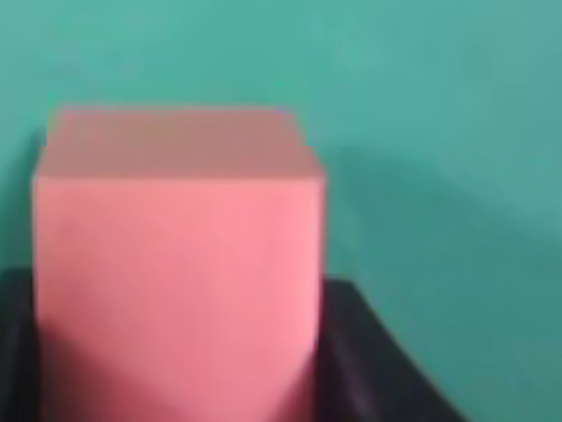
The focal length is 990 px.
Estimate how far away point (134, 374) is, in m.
0.11
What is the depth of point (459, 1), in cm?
14.5
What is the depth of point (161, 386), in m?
0.11
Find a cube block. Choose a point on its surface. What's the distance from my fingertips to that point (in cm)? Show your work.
Where the fingertips would meet: at (171, 285), depth: about 12.1 cm
Cube block: at (179, 216), depth: about 11.0 cm
Ahead = object depth - fingertip depth = 11.0 - 12.1 = -1.1 cm
Right of the fingertips: about 0.1 cm
Down from the fingertips: about -1.0 cm
Straight-line distance = sqrt(ahead^2 + right^2 + down^2) = sqrt((-1.1)^2 + 0.1^2 + (-1.0)^2) = 1.5 cm
